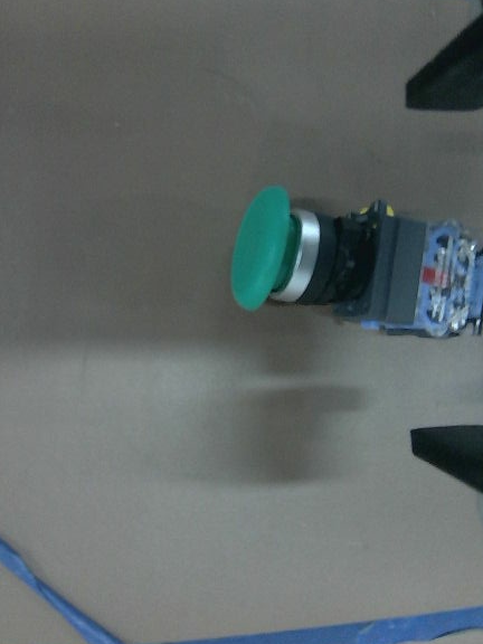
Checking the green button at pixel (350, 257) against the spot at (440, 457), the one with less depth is the spot at (440, 457).
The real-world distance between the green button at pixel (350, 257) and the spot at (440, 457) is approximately six centimetres.
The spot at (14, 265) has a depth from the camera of fifteen centimetres.
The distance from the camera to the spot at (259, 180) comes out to seventeen centimetres.
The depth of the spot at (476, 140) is eighteen centimetres.
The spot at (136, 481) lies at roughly sixteen centimetres from the camera.
